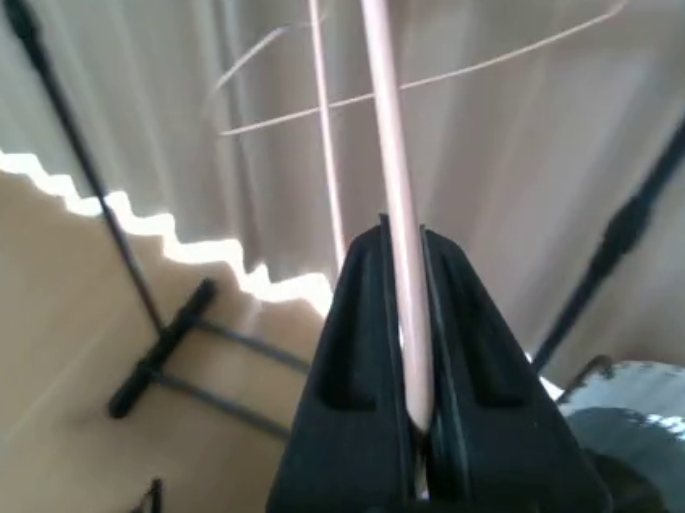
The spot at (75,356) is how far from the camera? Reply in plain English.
In camera coordinates, the spot at (75,356) has a depth of 120.3 centimeters.
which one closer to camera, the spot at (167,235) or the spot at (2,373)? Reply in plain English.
In this photo, of the spot at (167,235) and the spot at (2,373), the one closer to the camera is the spot at (2,373).
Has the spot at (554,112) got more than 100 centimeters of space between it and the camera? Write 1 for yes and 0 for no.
0
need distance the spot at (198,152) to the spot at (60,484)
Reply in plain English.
The direct distance between the spot at (198,152) and the spot at (60,484) works out to 71.8 centimeters.
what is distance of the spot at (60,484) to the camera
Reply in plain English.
The spot at (60,484) appears at a camera distance of 105.9 centimeters.
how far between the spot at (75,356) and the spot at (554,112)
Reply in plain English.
The segment joining the spot at (75,356) and the spot at (554,112) has a length of 110.1 centimeters.
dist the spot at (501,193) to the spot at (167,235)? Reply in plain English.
The 3D distance between the spot at (501,193) and the spot at (167,235) comes to 86.4 centimeters.
